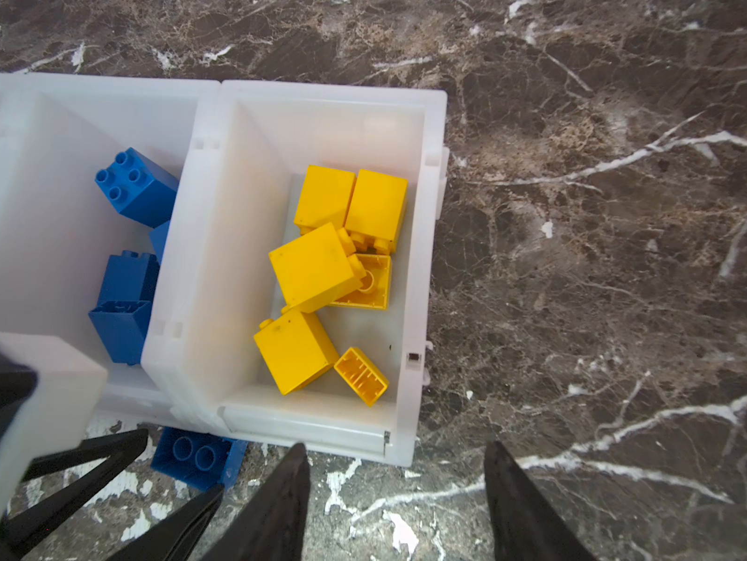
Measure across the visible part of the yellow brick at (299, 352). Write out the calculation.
Actual span ≈ 4.0 cm
Edges: (281, 317), (313, 380)
Apparent span = √((313 − 281)² + (380 − 317)²) = 71 px
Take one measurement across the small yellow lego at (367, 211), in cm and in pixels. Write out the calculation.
Actual span ≈ 3.4 cm
Edges: (349, 207), (402, 219)
Apparent span = √((402 − 349)² + (219 − 207)²) = 54 px
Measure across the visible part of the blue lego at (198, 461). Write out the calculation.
Actual span ≈ 5.2 cm
Edges: (155, 453), (239, 469)
Apparent span = √((239 − 155)² + (469 − 453)²) = 86 px
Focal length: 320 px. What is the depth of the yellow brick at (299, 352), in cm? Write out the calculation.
Distance = focal length × actual span / apparent span = 320 × 4.0 / 71 = 18.0 cm
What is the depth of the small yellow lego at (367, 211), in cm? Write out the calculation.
Distance = focal length × actual span / apparent span = 320 × 3.4 / 54 = 20.1 cm
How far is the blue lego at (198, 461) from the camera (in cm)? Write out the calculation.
Distance = focal length × actual span / apparent span = 320 × 5.2 / 86 = 19.3 cm
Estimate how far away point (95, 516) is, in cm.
21.5
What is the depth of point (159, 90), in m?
0.170
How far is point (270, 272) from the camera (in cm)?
21.7
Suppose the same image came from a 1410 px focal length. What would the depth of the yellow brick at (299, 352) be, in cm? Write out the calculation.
Distance = focal length × actual span / apparent span = 1410 × 4.0 / 71 = 79.4 cm
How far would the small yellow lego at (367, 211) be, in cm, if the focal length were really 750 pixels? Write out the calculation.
Distance = focal length × actual span / apparent span = 750 × 3.4 / 54 = 47.2 cm
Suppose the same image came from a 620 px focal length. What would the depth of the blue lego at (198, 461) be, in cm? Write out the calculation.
Distance = focal length × actual span / apparent span = 620 × 5.2 / 86 = 37.5 cm
